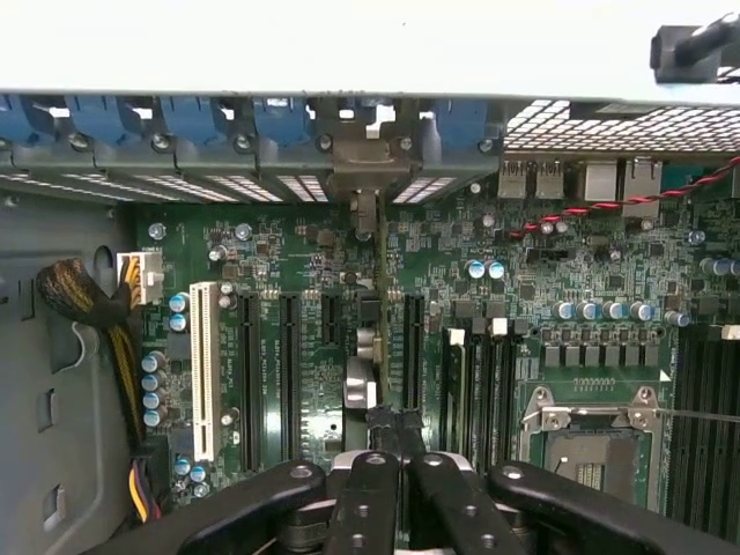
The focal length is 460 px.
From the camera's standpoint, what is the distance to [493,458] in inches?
9.27

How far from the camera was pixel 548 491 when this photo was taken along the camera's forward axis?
92 millimetres

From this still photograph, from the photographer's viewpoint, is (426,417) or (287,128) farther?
(426,417)

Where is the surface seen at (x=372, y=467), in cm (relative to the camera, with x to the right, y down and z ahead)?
(0.1, 4.2, 10.2)

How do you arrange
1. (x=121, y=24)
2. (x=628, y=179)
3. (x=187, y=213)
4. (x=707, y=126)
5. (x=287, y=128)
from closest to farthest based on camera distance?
(x=121, y=24) → (x=287, y=128) → (x=707, y=126) → (x=628, y=179) → (x=187, y=213)

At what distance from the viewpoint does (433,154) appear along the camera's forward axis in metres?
0.115

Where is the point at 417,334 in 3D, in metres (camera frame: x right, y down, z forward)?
(0.024, 0.025, 0.225)

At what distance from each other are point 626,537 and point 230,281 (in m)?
0.189

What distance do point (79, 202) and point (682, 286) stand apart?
287 millimetres

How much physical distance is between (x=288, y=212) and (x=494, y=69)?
0.160 metres

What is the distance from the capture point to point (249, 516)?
8.6cm

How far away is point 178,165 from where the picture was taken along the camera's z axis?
0.114 m

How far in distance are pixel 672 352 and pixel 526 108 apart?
17.7cm

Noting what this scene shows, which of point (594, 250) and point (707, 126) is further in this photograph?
point (594, 250)

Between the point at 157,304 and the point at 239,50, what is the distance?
7.08 inches

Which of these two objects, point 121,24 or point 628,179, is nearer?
point 121,24

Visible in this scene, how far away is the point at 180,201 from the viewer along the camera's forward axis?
0.691 ft

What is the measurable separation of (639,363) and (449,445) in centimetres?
10.7

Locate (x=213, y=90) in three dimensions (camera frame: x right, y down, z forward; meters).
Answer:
(-0.025, -0.031, 0.073)

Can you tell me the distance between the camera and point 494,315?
22.6cm

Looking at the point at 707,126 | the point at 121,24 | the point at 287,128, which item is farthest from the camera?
the point at 707,126

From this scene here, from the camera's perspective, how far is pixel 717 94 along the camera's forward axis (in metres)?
0.077

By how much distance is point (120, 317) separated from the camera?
173 mm
